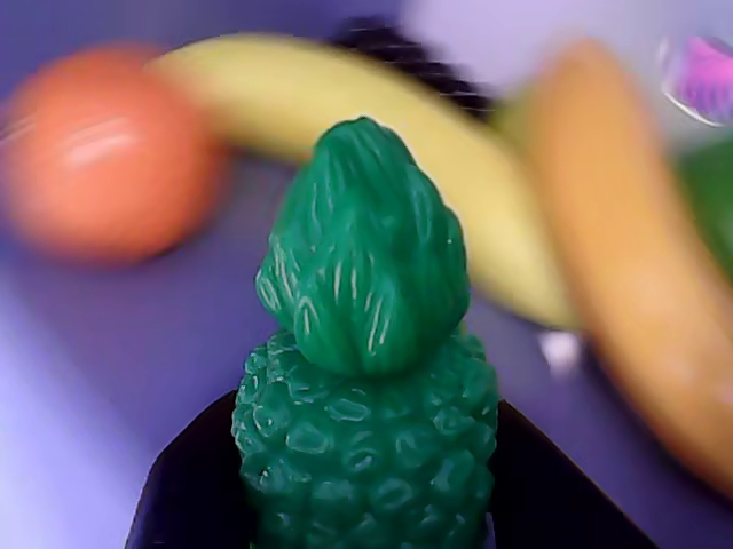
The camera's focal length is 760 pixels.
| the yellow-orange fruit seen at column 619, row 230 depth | 6.3 in |
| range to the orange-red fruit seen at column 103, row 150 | 5.8 in |
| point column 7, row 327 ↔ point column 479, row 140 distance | 4.6 in |
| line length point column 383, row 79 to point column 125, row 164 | 2.9 in |
